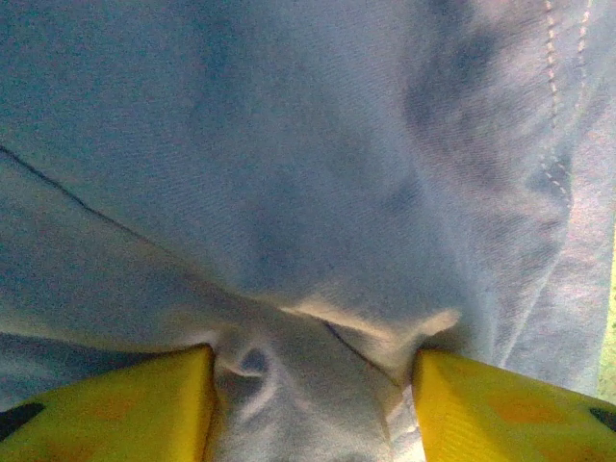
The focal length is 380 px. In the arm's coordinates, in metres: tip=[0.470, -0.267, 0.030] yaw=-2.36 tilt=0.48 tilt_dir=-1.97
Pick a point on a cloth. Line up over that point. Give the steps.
Cloth: at (313, 188)
Where the gripper would land: (310, 364)
Offset right in the image ≈ 0.001 m
Offset up in the image ≈ 0.045 m
Image right, in the arm's axes = (cos(yaw), sin(yaw)) = (cos(-2.36), sin(-2.36)) = (-0.710, -0.704)
Image up, in the arm's axes = (-sin(yaw), cos(yaw)) = (0.704, -0.710)
Move = offset right × image right + offset up × image up = 0.001 × (-0.710, -0.704) + 0.045 × (0.704, -0.710) = (0.031, -0.033) m
Target = tip + move = (0.470, -0.267) + (0.031, -0.033) = (0.501, -0.300) m
Distance to move = √(0.031² + (-0.033)²) = 0.045 m
Lined up before moving (within 0.02 m)? 0.045 ≥ 0.02, so no
